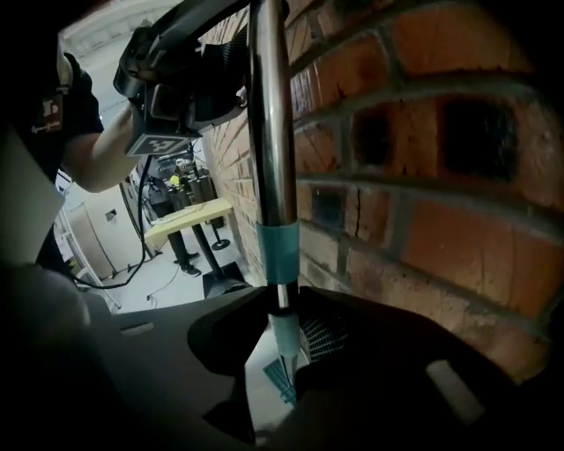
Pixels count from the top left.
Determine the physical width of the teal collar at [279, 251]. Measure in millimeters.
26 mm wide.
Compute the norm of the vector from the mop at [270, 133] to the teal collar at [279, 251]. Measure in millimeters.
They're about 71 mm apart.
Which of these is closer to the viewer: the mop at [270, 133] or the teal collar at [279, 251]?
I'd say the mop.
